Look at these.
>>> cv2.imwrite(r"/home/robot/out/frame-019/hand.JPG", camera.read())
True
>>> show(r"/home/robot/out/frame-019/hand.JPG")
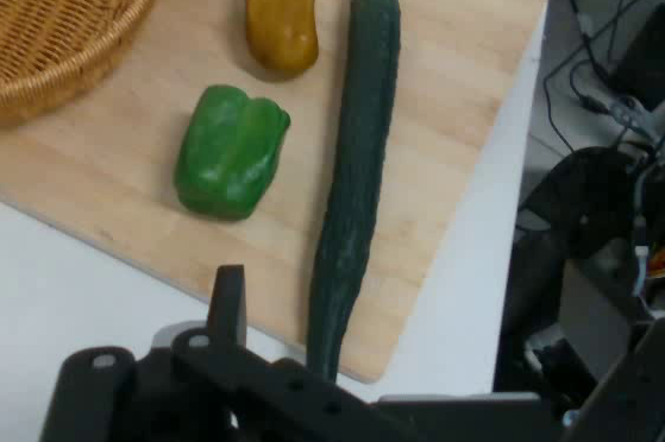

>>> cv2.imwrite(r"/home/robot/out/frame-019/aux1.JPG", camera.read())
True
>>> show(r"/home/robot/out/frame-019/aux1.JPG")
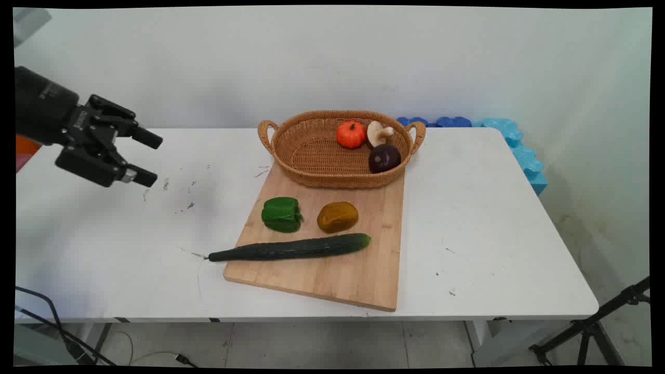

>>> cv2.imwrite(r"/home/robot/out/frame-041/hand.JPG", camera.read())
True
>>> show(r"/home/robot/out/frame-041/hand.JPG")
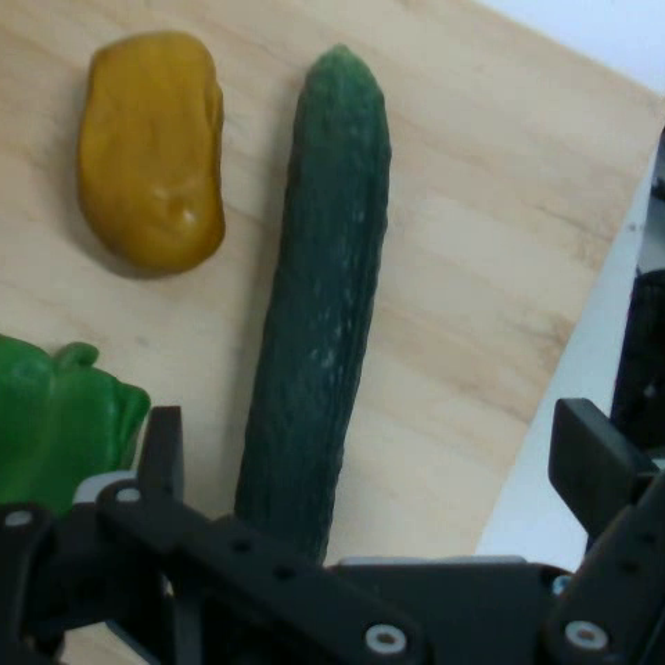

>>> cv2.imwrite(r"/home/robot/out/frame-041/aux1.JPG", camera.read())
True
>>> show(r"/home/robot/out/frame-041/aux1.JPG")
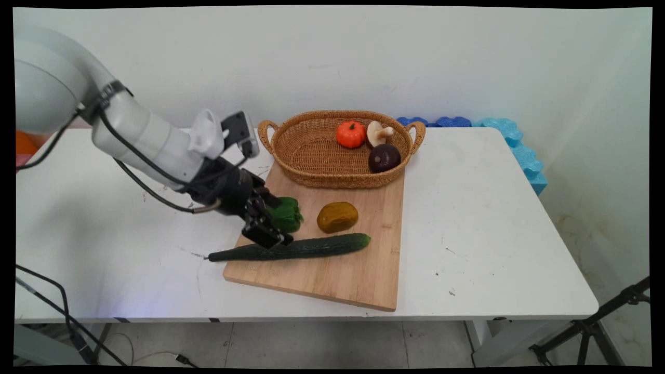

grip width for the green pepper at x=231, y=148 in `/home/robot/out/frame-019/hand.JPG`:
6.4 cm
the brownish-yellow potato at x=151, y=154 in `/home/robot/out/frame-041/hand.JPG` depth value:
29.1 cm
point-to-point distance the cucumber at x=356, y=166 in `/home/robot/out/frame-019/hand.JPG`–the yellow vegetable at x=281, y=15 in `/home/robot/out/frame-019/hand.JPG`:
12.2 cm
